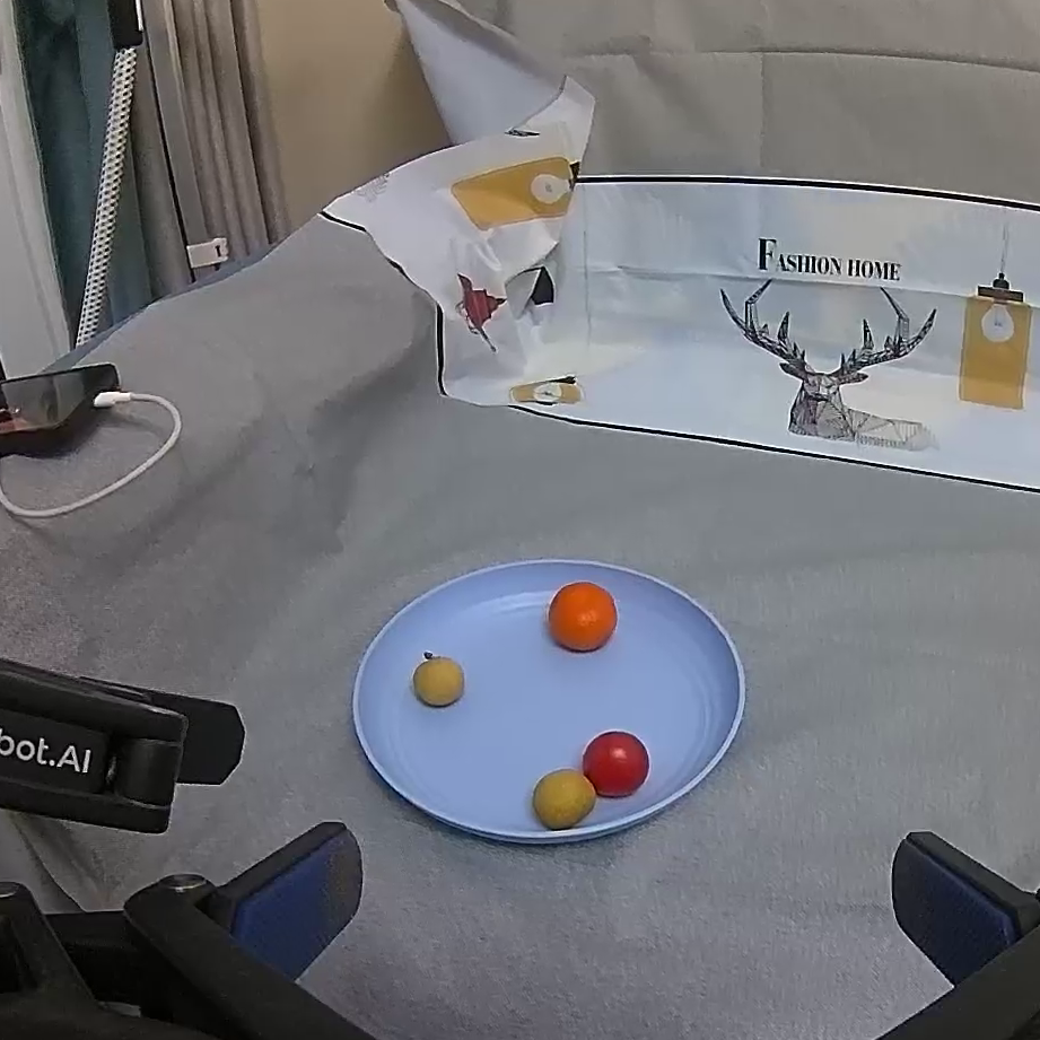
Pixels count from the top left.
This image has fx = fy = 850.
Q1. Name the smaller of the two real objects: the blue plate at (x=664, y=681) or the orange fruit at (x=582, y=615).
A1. The orange fruit.

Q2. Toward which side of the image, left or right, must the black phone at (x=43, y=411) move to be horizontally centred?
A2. Right.

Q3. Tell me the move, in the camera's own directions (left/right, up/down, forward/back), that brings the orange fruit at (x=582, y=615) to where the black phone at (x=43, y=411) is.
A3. Left 29 cm, up 11 cm, back 10 cm.

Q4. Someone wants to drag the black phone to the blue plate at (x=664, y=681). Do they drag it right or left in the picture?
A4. Right.

